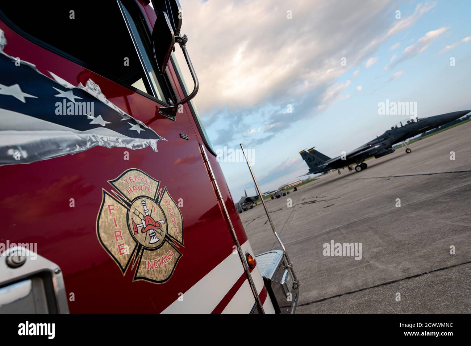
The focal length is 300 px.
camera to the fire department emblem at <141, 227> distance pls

Roughly 99.2 centimetres.

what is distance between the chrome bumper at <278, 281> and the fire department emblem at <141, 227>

Just about 114.2 centimetres.

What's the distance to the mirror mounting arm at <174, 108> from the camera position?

The camera is 145.7 centimetres from the mirror mounting arm at <174, 108>.

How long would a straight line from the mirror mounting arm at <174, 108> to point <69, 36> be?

Approximately 60.2 centimetres.

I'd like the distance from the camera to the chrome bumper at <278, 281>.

Approximately 184.4 centimetres.

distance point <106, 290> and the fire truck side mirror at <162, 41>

Just about 99.8 centimetres.

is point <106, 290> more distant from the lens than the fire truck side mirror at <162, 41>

No

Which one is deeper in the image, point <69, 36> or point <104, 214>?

The farther one is point <69, 36>.

